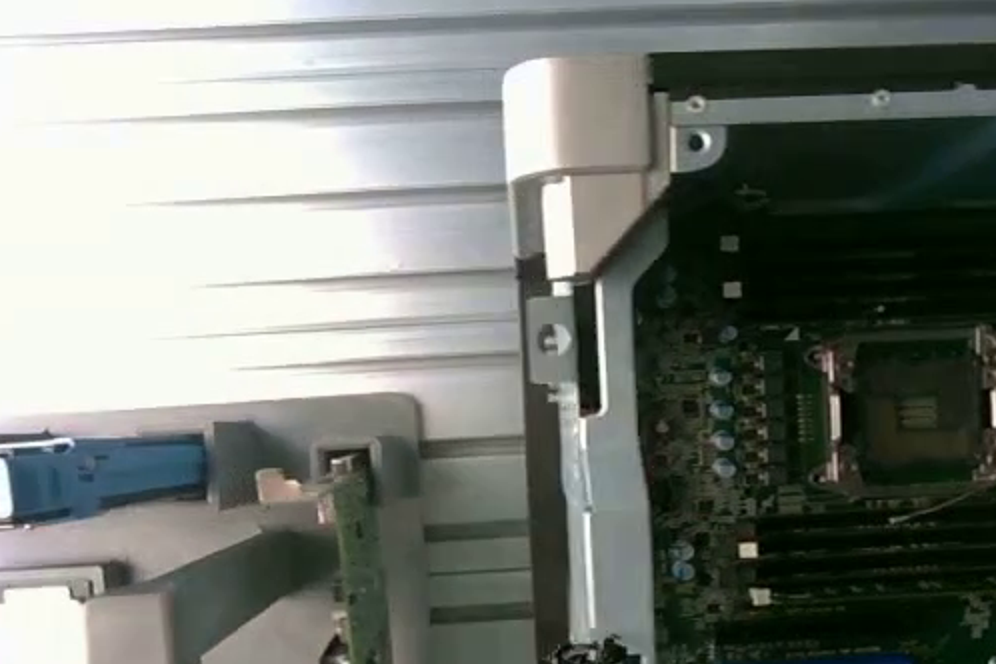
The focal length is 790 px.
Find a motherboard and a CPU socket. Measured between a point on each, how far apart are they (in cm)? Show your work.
Motherboard: at (921, 437), depth ≈ 36.0 cm
CPU socket: at (915, 397), depth ≈ 36.0 cm
Gap across the image ≈ 1.9 cm
Depth gap = 36.0 - 36.0 = 0.0 cm
Distance = √(gap across the image² + depth gap²) = √(1.9² + 0.0²) = 1.9 cm
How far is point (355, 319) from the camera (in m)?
0.373
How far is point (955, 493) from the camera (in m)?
0.361
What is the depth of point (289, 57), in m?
0.366
